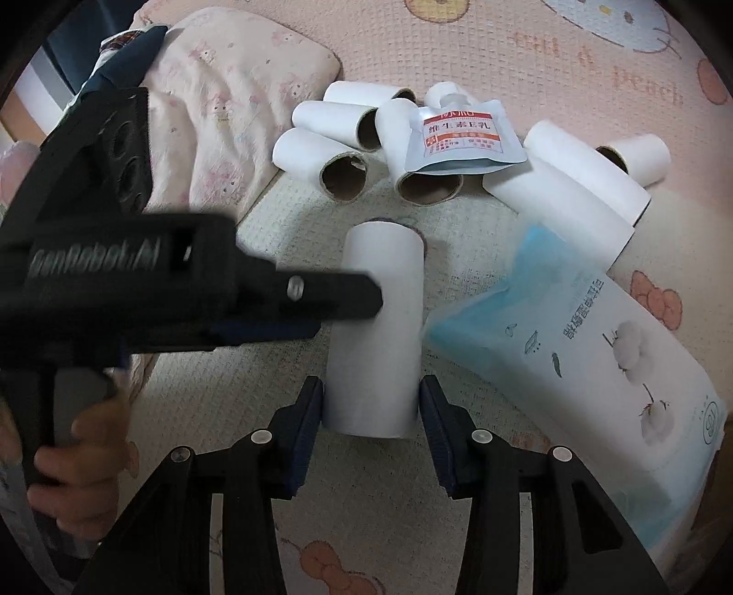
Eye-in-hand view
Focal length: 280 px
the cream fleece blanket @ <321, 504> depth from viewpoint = 12cm
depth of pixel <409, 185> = 18cm
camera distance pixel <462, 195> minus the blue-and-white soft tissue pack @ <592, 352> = 10cm
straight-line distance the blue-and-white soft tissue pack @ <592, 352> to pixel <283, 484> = 11cm
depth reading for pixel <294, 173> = 21cm
